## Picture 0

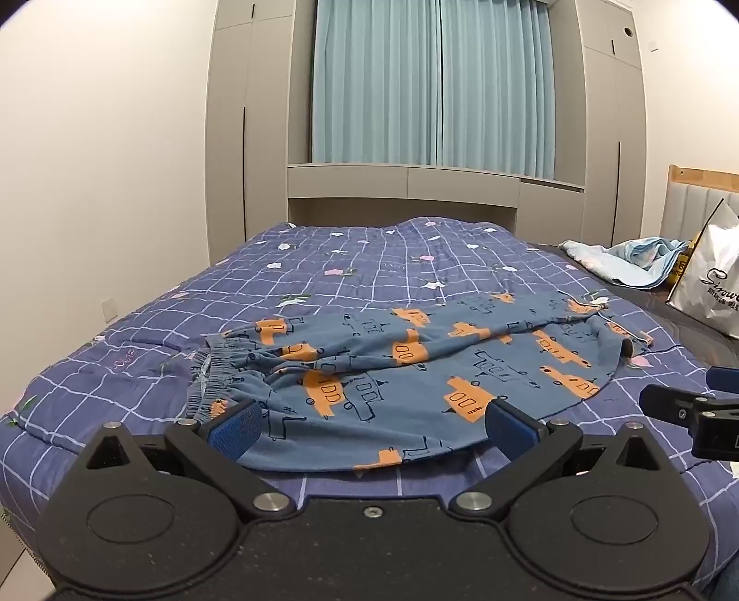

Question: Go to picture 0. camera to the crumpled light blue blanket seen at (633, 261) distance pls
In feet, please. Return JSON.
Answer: {"value_ft": 3.5}

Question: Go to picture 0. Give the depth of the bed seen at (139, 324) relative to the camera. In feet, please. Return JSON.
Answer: {"value_ft": 1.6}

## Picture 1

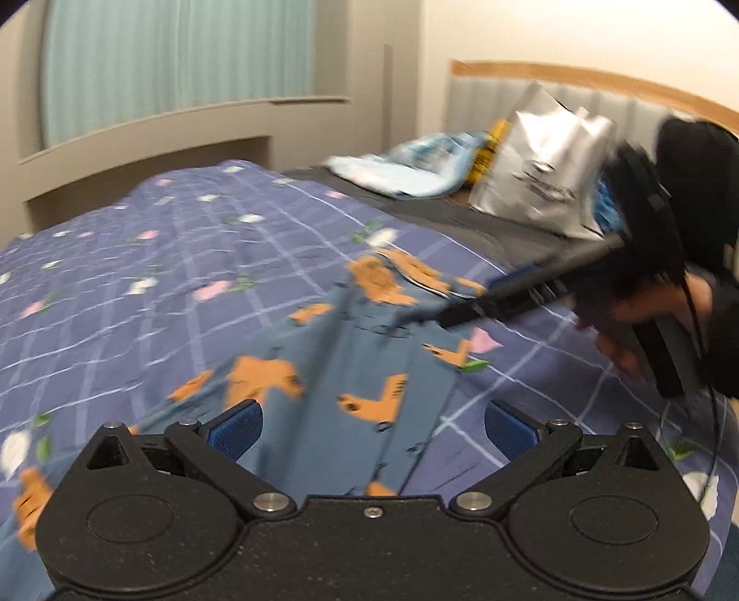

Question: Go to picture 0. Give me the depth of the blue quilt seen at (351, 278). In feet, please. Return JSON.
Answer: {"value_ft": 2.5}

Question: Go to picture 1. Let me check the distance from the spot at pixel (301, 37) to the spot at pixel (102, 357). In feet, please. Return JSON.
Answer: {"value_ft": 7.9}

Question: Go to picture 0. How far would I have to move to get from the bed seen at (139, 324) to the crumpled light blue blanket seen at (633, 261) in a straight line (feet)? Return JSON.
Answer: {"value_ft": 5.0}

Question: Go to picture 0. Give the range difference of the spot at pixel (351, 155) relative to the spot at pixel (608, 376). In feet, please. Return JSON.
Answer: {"value_ft": 6.3}

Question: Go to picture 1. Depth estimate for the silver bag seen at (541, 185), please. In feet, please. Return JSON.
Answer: {"value_ft": 2.1}

